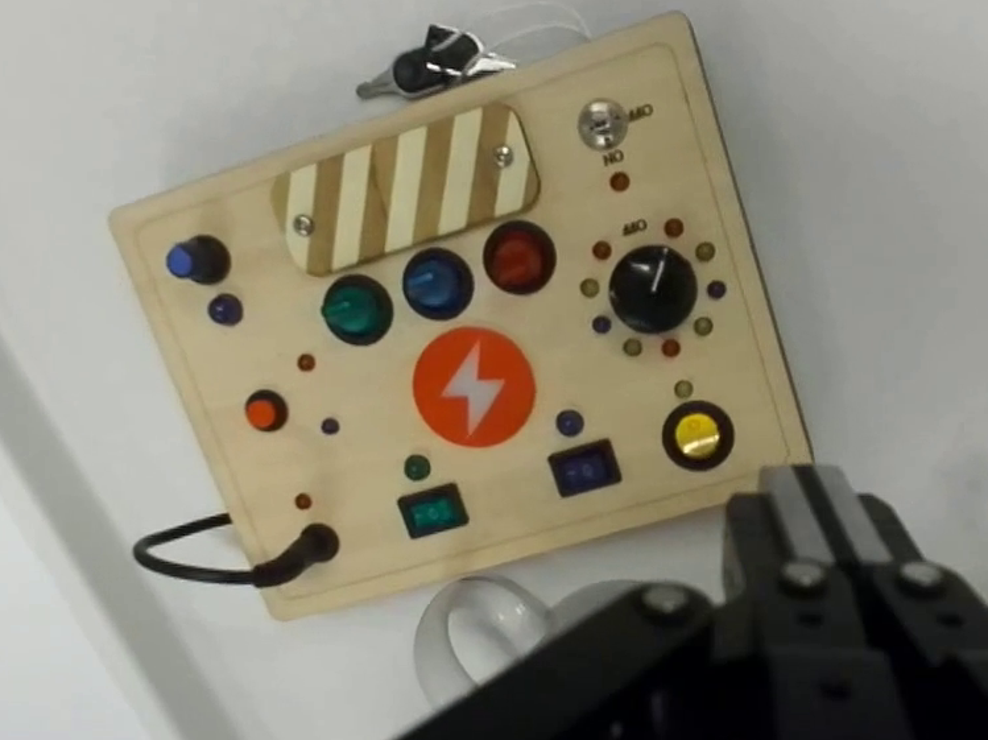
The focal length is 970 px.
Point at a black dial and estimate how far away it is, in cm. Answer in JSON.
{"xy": [652, 281], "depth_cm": 29.0}
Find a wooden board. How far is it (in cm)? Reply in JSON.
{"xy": [340, 380], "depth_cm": 31.8}
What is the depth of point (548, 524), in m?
0.322
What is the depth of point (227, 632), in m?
0.375
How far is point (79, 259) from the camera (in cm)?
34.7
